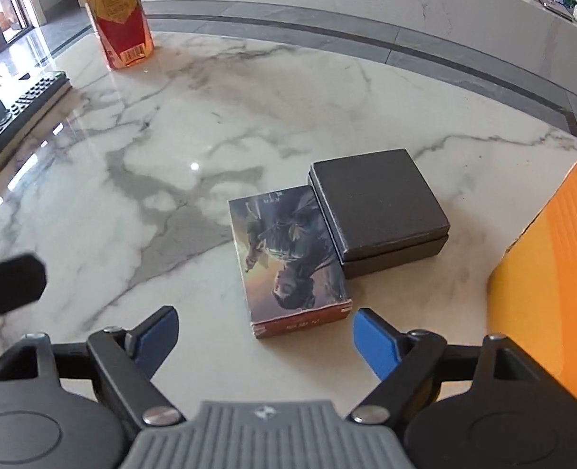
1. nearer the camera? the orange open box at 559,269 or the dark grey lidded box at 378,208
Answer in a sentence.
In the depth comparison of the orange open box at 559,269 and the dark grey lidded box at 378,208, the closer one is the orange open box.
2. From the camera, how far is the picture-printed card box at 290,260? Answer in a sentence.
The distance from the camera to the picture-printed card box at 290,260 is 0.198 m.
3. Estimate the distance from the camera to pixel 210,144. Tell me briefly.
Measured from the camera, pixel 210,144 is 0.284 m away.
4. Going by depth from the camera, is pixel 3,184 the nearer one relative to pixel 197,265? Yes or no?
No
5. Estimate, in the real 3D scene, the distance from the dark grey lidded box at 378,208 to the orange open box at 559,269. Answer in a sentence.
The estimated distance from the orange open box at 559,269 to the dark grey lidded box at 378,208 is 0.109 m.
